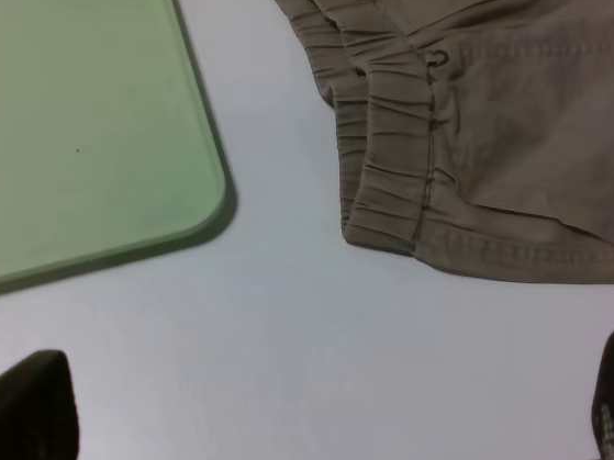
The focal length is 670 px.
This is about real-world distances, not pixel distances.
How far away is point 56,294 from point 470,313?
0.775ft

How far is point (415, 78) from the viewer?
0.42 metres

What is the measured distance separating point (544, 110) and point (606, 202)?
0.08 metres

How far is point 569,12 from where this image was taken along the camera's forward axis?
1.537 ft

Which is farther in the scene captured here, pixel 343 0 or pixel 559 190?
pixel 343 0

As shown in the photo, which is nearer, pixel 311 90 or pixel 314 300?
pixel 314 300

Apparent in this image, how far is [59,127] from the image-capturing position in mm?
439

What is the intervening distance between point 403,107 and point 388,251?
0.09 metres

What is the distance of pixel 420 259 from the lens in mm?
394

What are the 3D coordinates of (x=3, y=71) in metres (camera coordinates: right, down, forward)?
(-0.209, -0.109, 0.463)

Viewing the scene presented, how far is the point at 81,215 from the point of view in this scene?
1.328 ft

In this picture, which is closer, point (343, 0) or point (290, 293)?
point (290, 293)

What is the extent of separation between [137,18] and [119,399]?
282 millimetres

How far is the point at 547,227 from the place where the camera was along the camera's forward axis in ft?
1.29

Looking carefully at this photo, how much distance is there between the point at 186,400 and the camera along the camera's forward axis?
0.35m

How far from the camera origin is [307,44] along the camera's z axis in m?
0.47

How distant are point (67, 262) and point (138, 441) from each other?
11.0 centimetres

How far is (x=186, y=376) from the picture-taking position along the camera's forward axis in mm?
361

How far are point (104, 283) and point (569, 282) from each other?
269 mm

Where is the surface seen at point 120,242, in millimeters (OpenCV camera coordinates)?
(-110, 7, 396)

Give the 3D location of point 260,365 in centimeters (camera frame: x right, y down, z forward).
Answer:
(-2.5, 7.3, 36.5)
